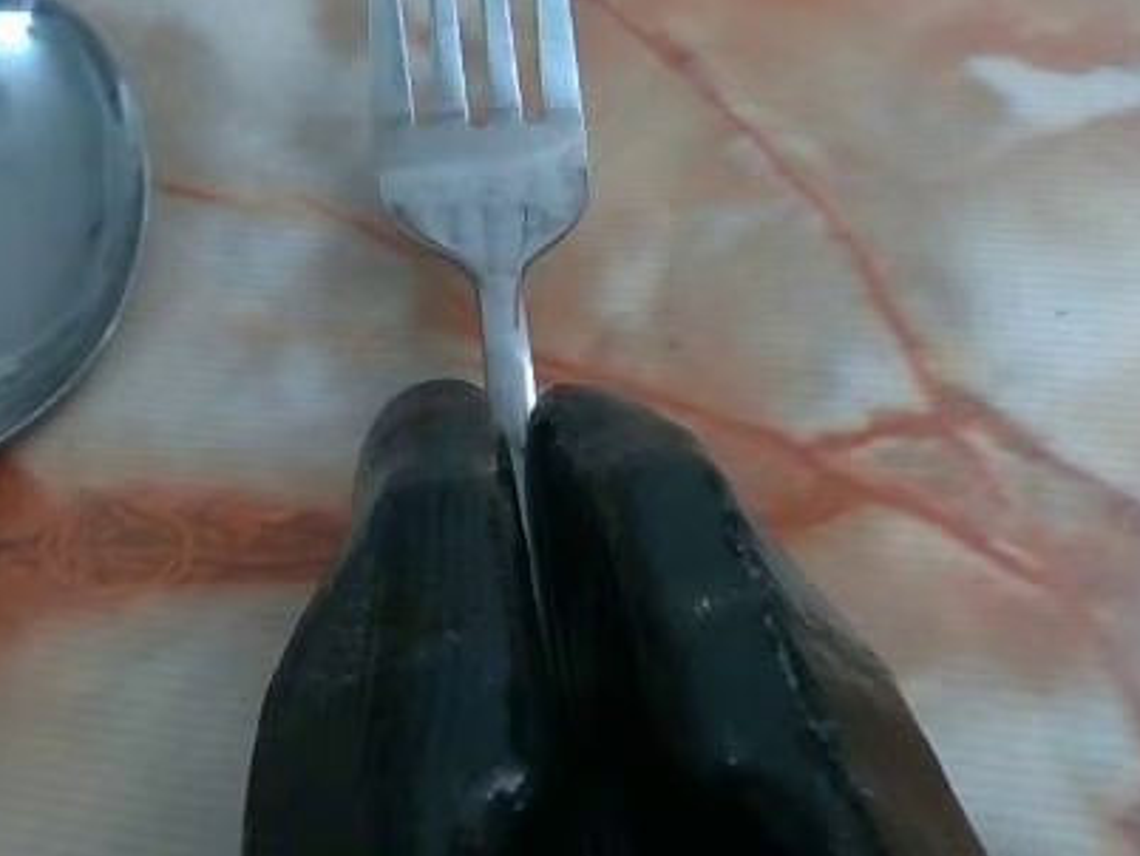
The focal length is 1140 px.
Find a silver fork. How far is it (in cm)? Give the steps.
Position in the image: (489, 194)
Edges: (379, 162), (585, 141)
Apparent span = √((585 - 379)² + (162 - 141)²) = 207 px
Physical span ≈ 2.5 cm
Distance from the camera = focal length · physical span / apparent span = 1140 · 2.5 / 207 = 13.8 cm
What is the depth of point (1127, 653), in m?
0.105
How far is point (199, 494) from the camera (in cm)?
12.5
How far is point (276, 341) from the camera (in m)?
0.134
